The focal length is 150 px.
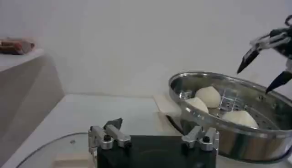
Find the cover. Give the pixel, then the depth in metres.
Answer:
[45,151], 0.432 metres

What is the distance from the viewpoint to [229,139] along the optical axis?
26.0 cm

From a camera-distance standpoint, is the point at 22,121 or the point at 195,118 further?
the point at 22,121

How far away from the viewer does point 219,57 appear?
690mm

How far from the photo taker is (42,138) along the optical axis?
479mm

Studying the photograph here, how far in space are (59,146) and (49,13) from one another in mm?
508

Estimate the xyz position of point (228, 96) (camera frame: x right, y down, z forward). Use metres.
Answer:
(0.271, 0.038, 0.486)

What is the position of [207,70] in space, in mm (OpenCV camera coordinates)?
(297, -65, 715)

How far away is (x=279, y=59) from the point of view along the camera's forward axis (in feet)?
2.32

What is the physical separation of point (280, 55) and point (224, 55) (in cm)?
26.8

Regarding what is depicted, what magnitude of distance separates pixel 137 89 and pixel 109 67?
17.0cm

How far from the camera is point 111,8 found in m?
0.59

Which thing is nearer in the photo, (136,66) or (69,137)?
(69,137)

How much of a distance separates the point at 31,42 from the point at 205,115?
2.421 ft

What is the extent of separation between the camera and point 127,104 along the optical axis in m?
0.70

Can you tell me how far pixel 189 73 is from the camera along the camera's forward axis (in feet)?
1.57

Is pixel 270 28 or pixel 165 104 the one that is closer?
pixel 165 104

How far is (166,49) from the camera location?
0.67 metres
